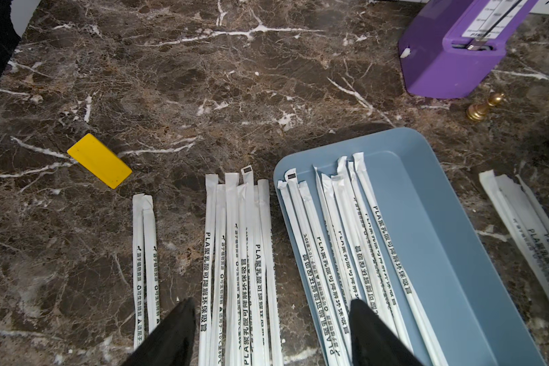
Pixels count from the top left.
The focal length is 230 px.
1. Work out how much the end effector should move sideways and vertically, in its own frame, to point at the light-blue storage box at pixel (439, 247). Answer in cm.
Right 19.9 cm, down 9.4 cm.
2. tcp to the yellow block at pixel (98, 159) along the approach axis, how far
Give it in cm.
Approximately 17.6 cm.
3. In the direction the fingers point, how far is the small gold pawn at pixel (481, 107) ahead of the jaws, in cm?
Approximately 25.8 cm.
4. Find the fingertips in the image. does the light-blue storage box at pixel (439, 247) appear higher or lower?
Higher.
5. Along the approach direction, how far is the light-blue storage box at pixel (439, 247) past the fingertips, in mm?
Approximately 138 mm.
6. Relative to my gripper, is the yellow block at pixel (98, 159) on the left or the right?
Left.
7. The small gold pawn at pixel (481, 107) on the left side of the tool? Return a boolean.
False
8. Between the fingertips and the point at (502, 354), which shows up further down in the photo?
The point at (502, 354).
